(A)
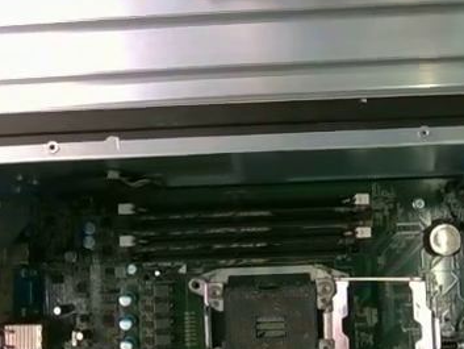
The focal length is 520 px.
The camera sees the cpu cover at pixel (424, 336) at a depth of 27.8cm.
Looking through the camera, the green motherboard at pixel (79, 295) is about 33.5cm away.
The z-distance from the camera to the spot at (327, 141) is 19.1cm.
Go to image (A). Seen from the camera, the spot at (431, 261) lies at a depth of 32.7cm.
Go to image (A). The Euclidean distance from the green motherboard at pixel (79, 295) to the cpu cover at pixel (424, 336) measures 21.3cm.
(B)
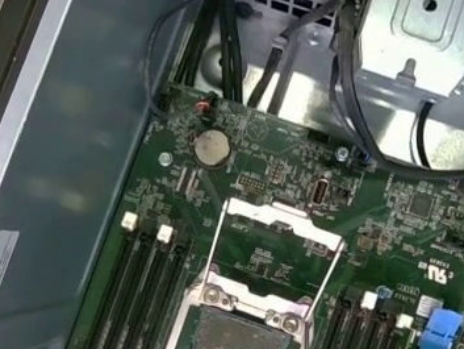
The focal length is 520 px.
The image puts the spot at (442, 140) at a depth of 31.1cm.
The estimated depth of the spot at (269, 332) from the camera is 28.0cm.
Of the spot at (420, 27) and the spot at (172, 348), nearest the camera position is the spot at (420, 27).
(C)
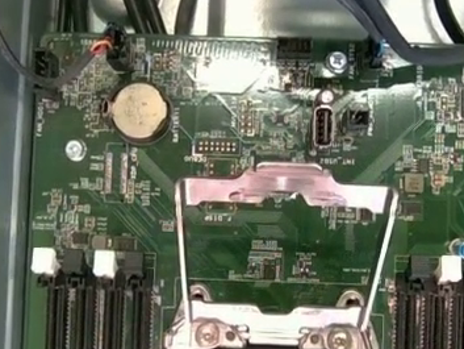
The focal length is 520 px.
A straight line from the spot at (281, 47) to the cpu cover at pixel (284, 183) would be 7.1cm long.
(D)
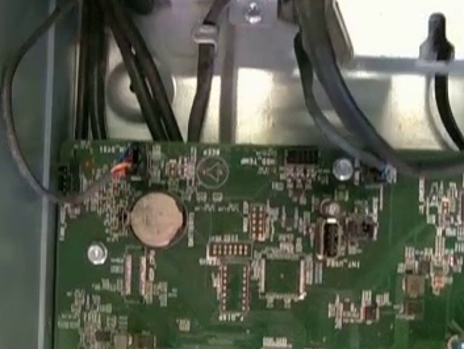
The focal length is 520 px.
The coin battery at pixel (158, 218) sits 19.7cm from the camera.
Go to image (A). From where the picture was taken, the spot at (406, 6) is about 37.7cm away.
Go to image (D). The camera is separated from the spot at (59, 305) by 20.2cm.
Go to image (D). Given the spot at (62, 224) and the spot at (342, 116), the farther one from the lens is the spot at (62, 224).
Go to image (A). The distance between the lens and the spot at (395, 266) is 32.8cm.
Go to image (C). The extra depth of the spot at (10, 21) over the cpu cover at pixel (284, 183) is 4.1cm.
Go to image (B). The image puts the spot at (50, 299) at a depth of 24.7cm.
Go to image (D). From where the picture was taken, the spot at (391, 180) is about 20.0cm away.
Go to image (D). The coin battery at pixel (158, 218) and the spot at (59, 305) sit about 5.3cm from each other.
